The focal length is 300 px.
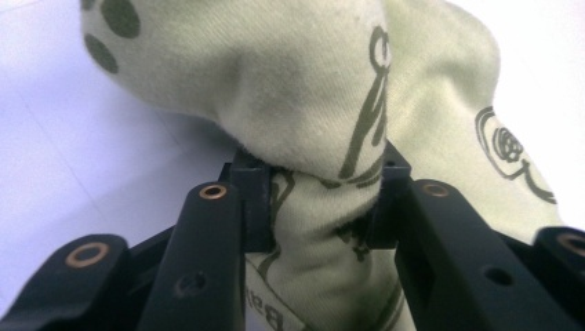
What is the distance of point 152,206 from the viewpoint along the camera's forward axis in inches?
3.71

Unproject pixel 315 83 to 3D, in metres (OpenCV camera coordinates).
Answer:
(0.005, -0.018, 0.066)

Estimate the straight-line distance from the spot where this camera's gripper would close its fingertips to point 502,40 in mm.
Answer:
142

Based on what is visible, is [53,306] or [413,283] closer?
[53,306]

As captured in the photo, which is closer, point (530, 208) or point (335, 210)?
point (335, 210)

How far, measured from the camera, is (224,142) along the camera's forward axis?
106 millimetres

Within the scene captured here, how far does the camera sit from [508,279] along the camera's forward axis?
0.053 meters

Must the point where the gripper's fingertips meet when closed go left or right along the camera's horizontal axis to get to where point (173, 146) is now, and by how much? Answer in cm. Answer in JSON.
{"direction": "left", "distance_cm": 4.5}

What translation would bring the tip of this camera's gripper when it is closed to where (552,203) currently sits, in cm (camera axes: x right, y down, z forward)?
(9.0, 1.8, 0.0)

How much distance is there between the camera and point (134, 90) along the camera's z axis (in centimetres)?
7.1

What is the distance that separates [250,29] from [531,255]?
79 mm

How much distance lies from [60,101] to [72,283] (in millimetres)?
67

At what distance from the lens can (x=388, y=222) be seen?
0.084 metres

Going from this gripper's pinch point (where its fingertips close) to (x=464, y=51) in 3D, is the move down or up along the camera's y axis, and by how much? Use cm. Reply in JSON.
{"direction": "up", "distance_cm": 3.5}

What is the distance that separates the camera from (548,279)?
62mm

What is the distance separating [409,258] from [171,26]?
0.255 ft

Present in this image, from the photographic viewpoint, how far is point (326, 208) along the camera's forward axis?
0.078 metres

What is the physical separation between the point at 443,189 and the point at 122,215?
9.3 cm

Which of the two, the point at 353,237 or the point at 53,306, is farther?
the point at 353,237

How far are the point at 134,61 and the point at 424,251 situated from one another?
7.7 cm

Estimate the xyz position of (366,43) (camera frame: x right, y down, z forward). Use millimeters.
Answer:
(16, -27, 67)

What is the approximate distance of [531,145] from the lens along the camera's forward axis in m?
0.155

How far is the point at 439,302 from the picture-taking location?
0.198 feet

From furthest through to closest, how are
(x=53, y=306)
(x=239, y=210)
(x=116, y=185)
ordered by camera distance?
(x=116, y=185) → (x=239, y=210) → (x=53, y=306)

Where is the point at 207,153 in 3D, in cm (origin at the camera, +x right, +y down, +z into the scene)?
(-2.9, -0.4, 10.3)

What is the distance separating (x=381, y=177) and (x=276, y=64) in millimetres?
40

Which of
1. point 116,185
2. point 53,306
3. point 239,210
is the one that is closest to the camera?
point 53,306
